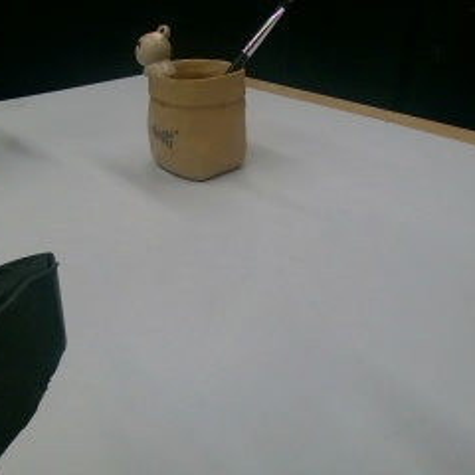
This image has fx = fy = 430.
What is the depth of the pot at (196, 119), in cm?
33.0
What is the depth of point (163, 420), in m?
0.16
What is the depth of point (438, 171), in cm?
34.6
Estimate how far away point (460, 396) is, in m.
0.17
